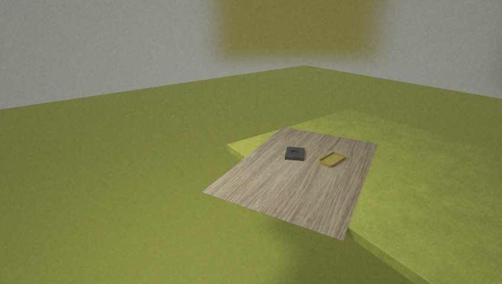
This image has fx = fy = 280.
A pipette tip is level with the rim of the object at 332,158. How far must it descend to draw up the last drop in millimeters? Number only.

8

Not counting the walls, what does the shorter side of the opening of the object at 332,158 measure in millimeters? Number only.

49

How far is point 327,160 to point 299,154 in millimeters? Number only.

101

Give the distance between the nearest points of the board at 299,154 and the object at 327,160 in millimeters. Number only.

52

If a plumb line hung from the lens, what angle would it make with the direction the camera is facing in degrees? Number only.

66

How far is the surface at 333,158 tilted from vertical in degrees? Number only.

89

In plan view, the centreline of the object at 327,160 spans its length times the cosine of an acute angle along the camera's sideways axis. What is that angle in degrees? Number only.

43

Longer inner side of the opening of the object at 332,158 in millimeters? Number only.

93

